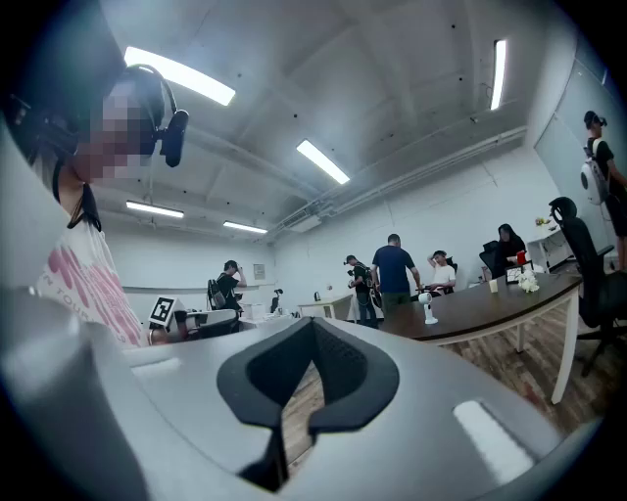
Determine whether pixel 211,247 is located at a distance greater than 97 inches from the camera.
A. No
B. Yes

B.

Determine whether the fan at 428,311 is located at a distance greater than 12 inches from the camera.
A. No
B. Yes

B.

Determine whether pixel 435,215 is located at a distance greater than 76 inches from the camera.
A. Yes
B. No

A.

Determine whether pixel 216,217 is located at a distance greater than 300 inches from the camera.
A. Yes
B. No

B.

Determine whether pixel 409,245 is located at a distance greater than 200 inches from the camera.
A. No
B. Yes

A.

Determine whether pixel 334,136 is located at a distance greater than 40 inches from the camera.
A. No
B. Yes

B.

